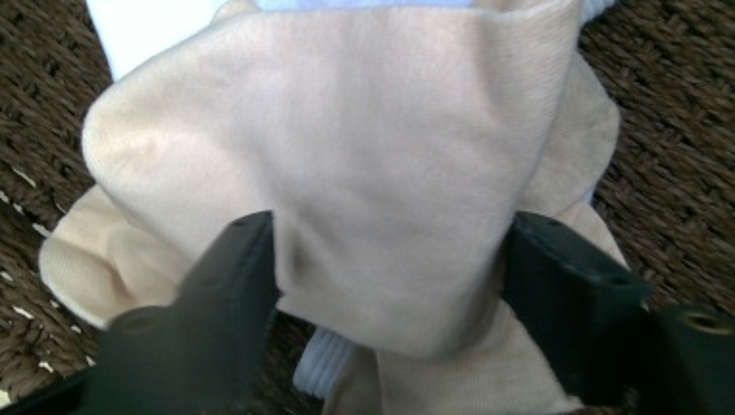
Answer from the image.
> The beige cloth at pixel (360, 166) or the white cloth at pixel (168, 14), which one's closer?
the beige cloth
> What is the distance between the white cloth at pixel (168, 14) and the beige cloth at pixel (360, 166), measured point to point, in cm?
10.5 cm
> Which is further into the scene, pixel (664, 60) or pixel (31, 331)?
pixel (664, 60)
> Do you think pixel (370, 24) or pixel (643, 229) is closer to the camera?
pixel (370, 24)
